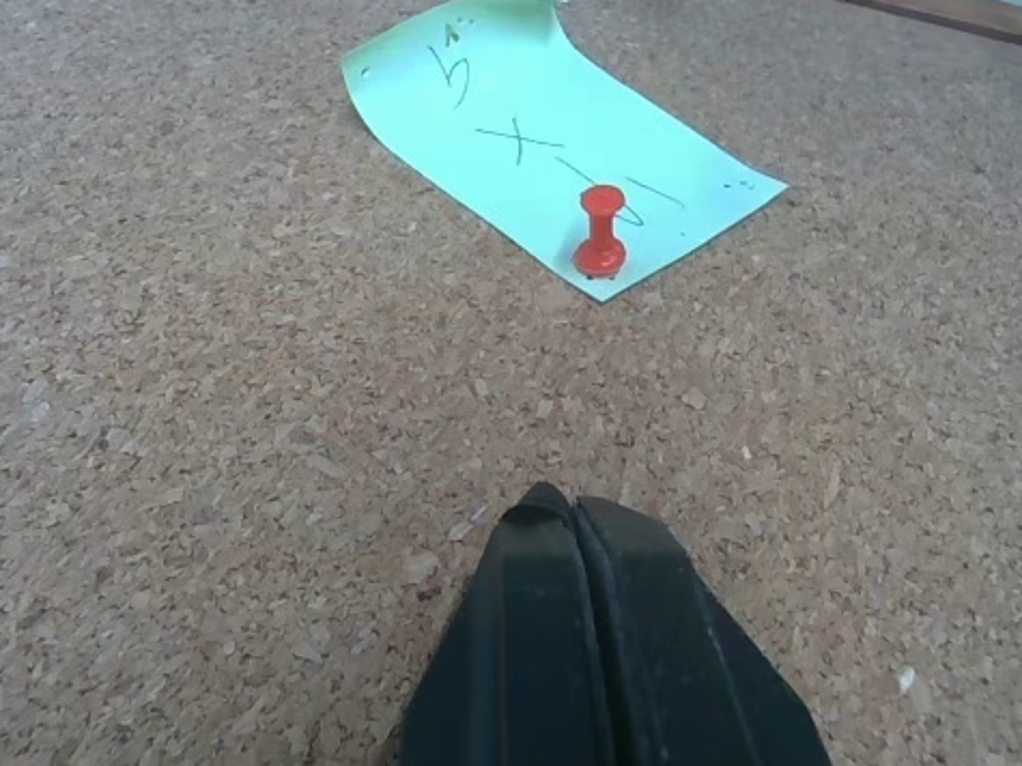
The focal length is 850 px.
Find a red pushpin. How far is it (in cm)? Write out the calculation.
Location: (603, 231)
Opposite edges: (600, 183), (600, 278)
Apparent size = 278 - 183 = 95 px
Real size ≈ 1.5 cm
Depth = focal length · real size / apparent size = 850 · 1.5 / 95 = 13.4 cm
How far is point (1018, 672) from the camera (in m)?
0.10
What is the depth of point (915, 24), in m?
0.21
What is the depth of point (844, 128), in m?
0.18
